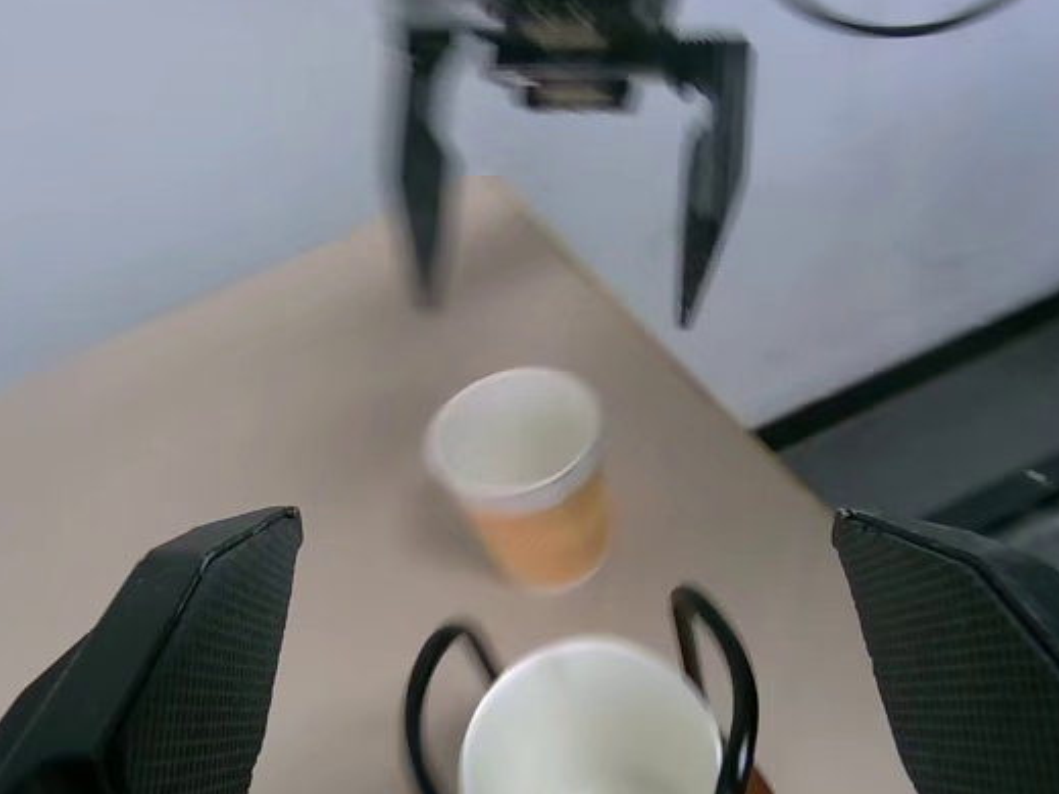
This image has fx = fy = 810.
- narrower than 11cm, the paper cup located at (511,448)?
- Yes.
